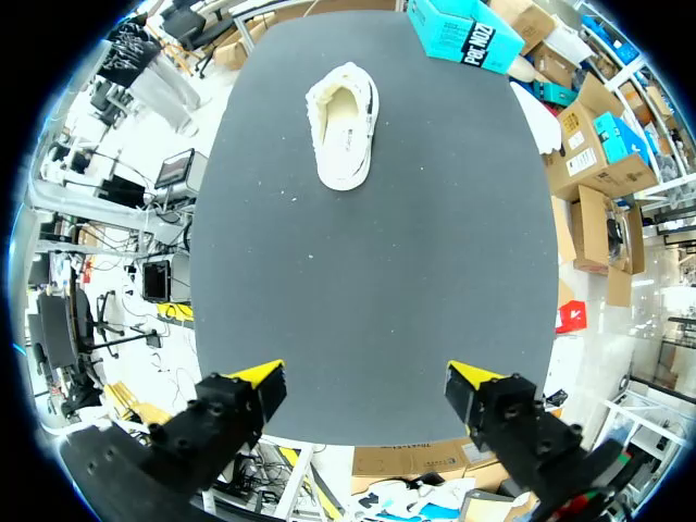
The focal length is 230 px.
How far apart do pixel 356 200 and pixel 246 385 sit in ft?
0.993

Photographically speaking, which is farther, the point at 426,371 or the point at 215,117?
the point at 215,117

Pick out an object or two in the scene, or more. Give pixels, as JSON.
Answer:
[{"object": "shoebox", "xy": [468, 33]}]

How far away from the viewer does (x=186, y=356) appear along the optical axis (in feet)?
3.665

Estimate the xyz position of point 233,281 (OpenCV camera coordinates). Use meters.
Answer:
(-0.214, 0.005, 0.331)

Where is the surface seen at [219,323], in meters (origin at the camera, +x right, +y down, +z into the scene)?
(-0.249, 0.078, 0.331)

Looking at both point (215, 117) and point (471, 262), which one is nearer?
point (471, 262)

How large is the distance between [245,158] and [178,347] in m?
1.475

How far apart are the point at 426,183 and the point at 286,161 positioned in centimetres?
23.4

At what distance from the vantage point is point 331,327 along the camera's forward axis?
12.91 inches

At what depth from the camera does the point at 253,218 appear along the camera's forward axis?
1.090ft

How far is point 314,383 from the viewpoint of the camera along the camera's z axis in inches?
12.89

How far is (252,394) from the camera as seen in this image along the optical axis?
7.6 cm

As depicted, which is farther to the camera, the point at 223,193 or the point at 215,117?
the point at 215,117

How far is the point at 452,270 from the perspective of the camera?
1.068 ft

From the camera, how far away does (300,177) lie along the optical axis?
1.088 feet

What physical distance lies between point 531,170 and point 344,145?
36.4 centimetres

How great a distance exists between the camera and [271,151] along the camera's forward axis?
1.095ft
